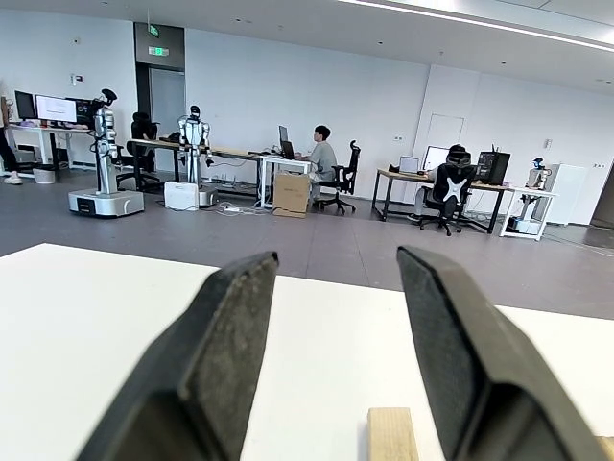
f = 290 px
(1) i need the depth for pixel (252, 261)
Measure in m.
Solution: Approximately 0.080 m.
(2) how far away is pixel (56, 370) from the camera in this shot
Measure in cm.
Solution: Approximately 28.4 cm.
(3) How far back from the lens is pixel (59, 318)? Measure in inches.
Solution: Approximately 14.0 in.
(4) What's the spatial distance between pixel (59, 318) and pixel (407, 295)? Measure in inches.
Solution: Approximately 17.7 in.
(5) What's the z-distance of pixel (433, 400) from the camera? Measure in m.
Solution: Approximately 0.072 m.
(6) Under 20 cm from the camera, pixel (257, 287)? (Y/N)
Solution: Y.
